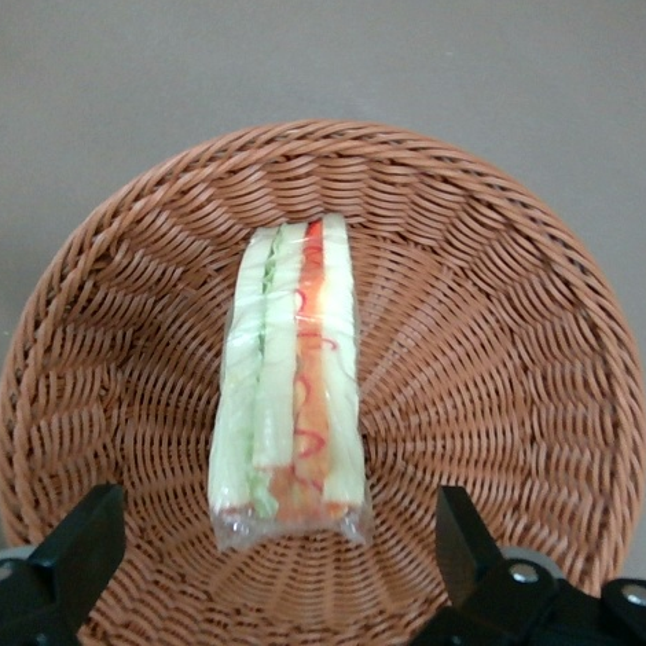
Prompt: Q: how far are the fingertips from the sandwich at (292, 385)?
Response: 3.8 cm.

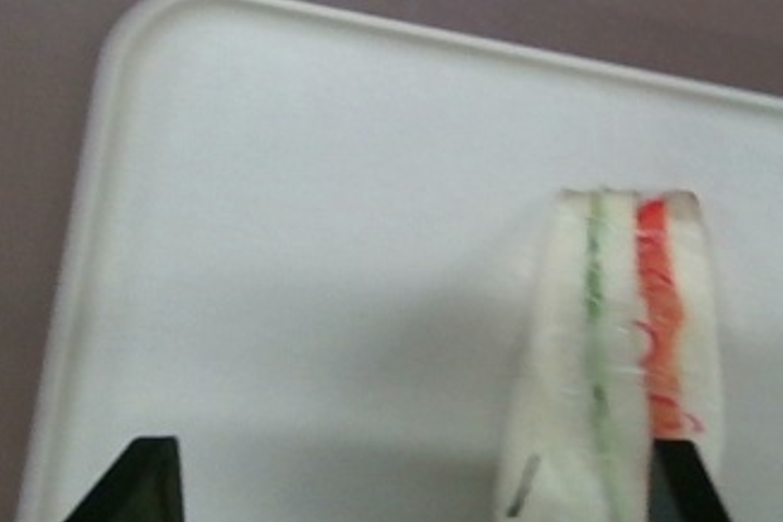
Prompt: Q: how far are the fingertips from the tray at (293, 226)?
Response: 16.0 cm.

